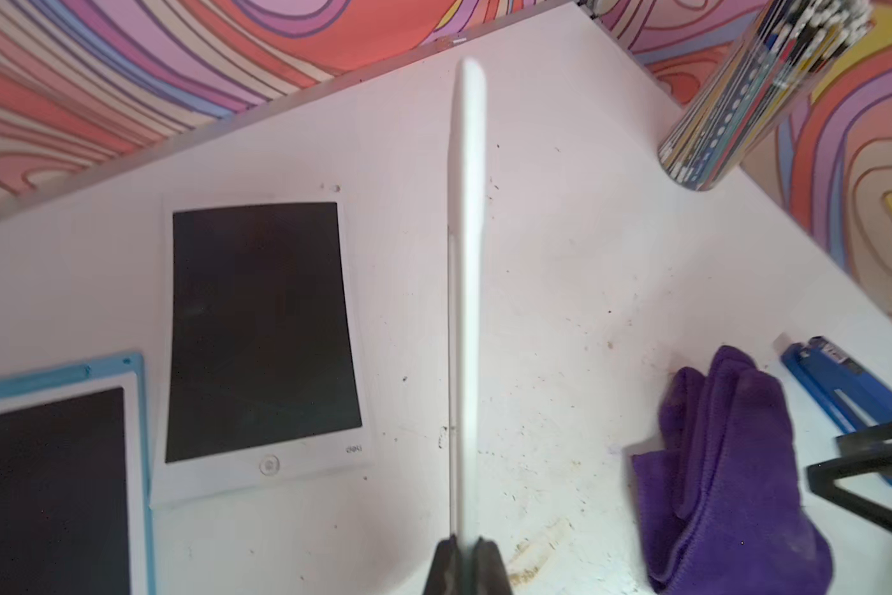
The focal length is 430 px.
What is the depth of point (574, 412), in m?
0.38
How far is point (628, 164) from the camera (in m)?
0.50
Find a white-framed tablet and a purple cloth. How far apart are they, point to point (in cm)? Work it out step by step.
White-framed tablet: pixel (261, 398), depth ≈ 33.4 cm
Purple cloth: pixel (733, 544), depth ≈ 31.6 cm
Offset across the image ≈ 37.0 cm
Depth offset = 33.4 − 31.6 = 1.8 cm
Total distance = √(offset across the image² + depth offset²) = √(37.0² + 1.8²) = 37.0 cm
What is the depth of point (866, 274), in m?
0.55
